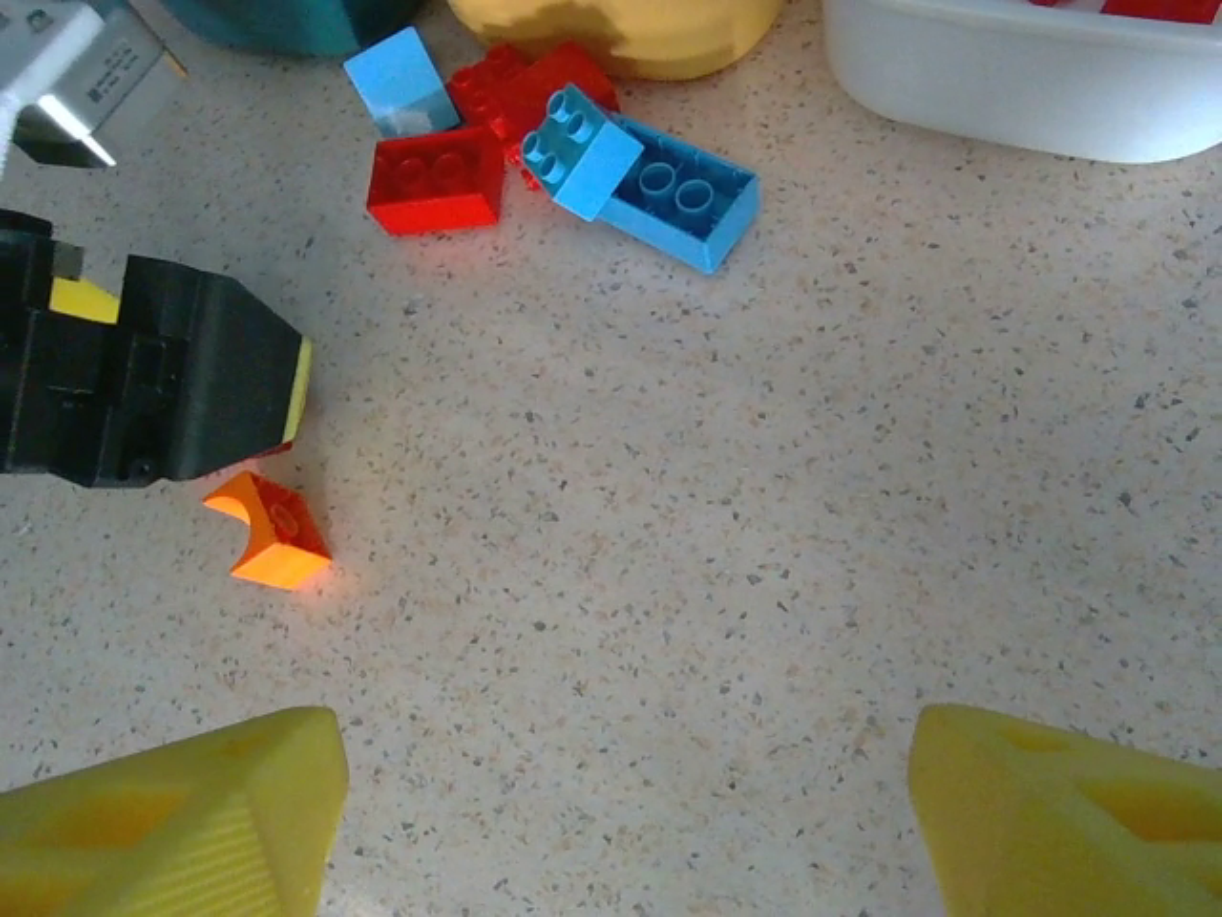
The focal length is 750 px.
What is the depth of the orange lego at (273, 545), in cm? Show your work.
True size ≈ 4.6 cm
Edges: (239, 474), (294, 590)
Size in pixels = √((294 − 239)² + (590 − 474)²) = 128 px
Distance = focal length × true size ÷ size in pixels = 750 × 4.6 ÷ 128 = 27.0 cm
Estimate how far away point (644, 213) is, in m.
0.256
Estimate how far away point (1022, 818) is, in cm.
6.9
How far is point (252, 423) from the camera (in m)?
0.231
